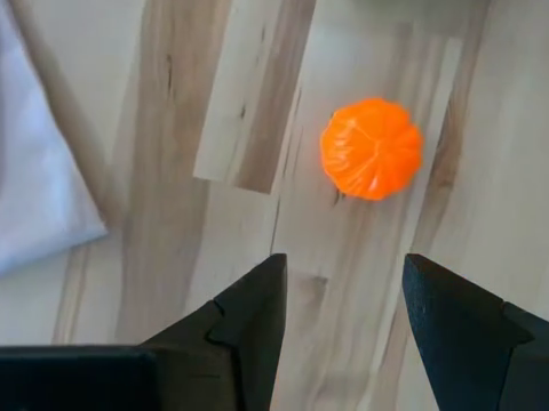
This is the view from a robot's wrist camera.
Turning the picture 90 degrees anticlockwise into portrait, which half would hold the orange seen at (370,138), the bottom or top?
top

Is a right pan the correct fix for the pink cloth seen at (26,210) being off-centre?
no

